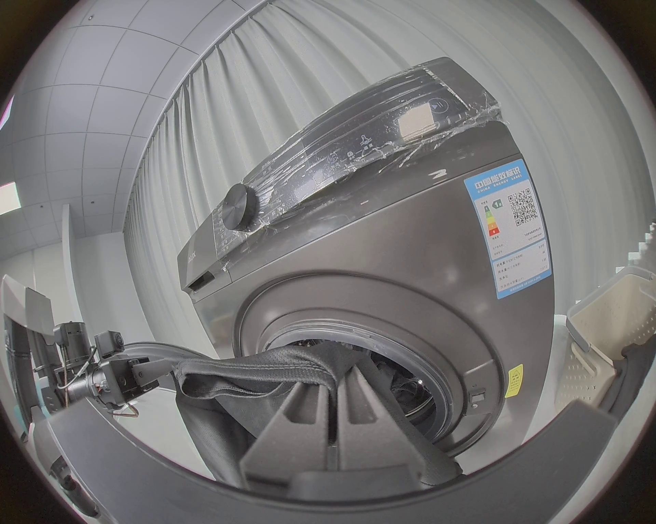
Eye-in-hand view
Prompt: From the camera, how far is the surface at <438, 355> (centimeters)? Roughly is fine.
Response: 16cm.

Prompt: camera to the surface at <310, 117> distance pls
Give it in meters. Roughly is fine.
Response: 0.67m.

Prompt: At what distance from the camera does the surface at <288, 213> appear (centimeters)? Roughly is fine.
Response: The surface at <288, 213> sits about 18cm away.

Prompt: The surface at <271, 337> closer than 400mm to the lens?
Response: yes

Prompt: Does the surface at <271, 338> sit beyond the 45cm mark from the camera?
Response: no

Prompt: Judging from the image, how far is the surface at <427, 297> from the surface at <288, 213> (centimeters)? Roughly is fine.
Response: It's about 16cm.

